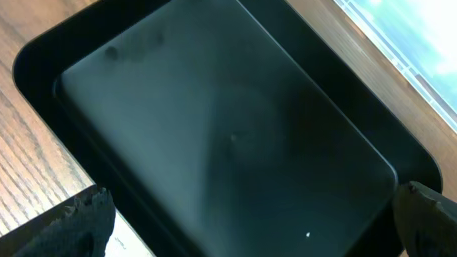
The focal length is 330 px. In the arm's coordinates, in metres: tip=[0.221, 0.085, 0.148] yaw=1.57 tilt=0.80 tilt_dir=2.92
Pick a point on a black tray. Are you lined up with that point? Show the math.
Black tray: pixel (228, 136)
Spot straight below the gripper: (203, 195)
Gap right in the image ≈ 0.017 m
Gap up in the image ≈ 0.045 m
Image right, in the arm's axes = (cos(yaw), sin(yaw)) = (cos(1.57), sin(1.57)) = (0.001, 1.000)
Image up, in the arm's axes = (-sin(yaw), cos(yaw)) = (-1.000, 0.001)
Move = gap right × image right + gap up × image up = 0.017 × (0.001, 1.000) + 0.045 × (-1.000, 0.001) = (-0.045, 0.017) m
New position = tip + move = (0.221, 0.085) + (-0.045, 0.017) = (0.176, 0.102) m
Distance to move = √((-0.045)² + 0.017²) = 0.048 m
Lined up (within 0.02 m)? 0.048 ≥ 0.02, so no
